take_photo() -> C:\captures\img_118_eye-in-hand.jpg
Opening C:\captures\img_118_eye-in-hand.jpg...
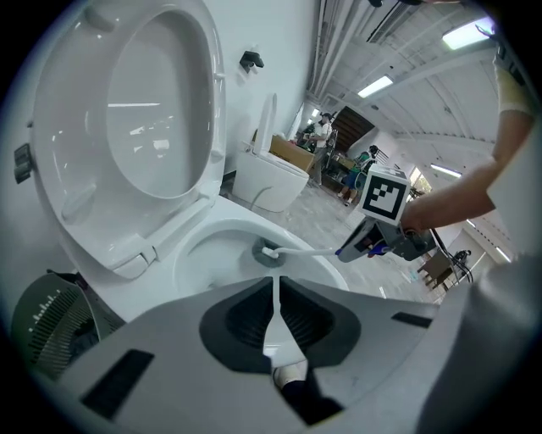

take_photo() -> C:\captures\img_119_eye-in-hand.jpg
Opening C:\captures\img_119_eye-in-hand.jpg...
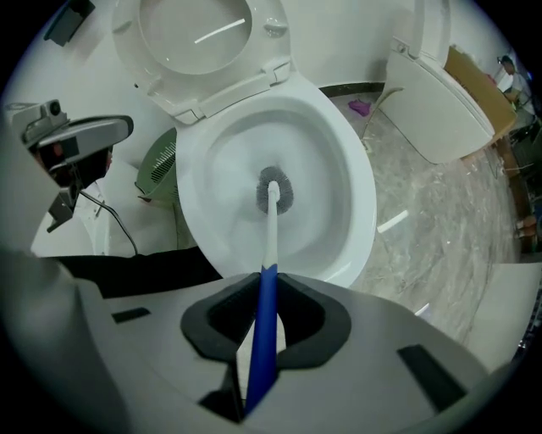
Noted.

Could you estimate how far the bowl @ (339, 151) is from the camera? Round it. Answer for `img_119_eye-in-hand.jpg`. About 19 cm
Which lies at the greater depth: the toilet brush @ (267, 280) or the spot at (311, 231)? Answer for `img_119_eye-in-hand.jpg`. The spot at (311, 231)
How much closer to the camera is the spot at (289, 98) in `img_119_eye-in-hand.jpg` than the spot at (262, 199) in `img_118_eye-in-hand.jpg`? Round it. 97 cm
